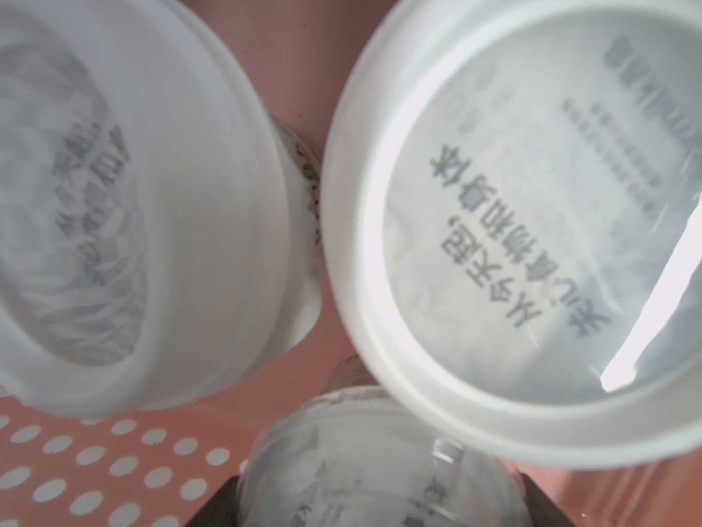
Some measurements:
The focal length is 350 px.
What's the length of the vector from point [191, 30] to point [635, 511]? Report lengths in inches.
My estimate is 8 in.
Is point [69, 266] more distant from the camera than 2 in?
Yes
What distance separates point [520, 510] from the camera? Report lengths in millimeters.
That's 70 mm.
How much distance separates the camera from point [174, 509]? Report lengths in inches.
Close to 4 in.
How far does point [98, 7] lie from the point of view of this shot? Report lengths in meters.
The camera is 0.05 m from point [98, 7].
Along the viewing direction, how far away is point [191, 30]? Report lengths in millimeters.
Its depth is about 54 mm.
